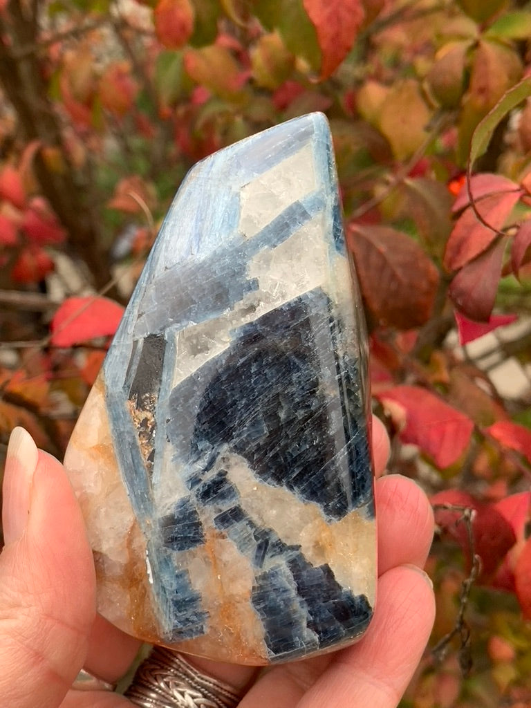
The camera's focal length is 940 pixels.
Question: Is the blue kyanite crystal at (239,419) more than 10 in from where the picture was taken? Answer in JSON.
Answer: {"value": false}

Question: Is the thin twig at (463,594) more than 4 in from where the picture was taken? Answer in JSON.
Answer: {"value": true}

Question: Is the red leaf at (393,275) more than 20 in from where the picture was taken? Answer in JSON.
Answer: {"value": false}

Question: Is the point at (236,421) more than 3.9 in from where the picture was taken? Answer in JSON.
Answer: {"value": true}

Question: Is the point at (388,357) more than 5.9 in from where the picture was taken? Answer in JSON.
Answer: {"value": true}

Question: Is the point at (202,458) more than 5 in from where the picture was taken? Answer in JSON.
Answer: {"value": true}

